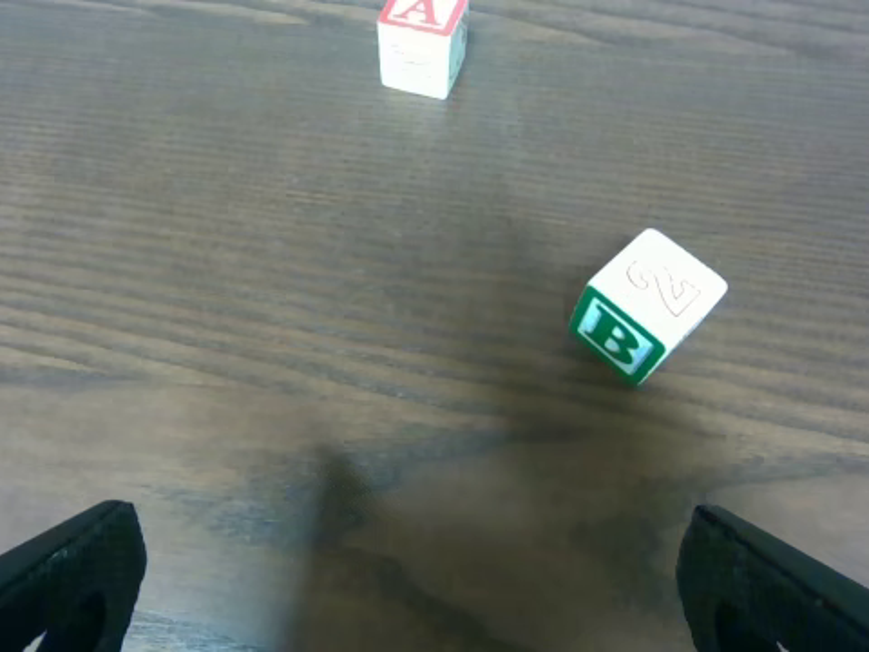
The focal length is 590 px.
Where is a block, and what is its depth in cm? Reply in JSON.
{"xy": [649, 297], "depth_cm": 17.1}
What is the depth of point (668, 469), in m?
0.178
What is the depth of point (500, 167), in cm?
23.2
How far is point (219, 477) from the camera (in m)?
0.179
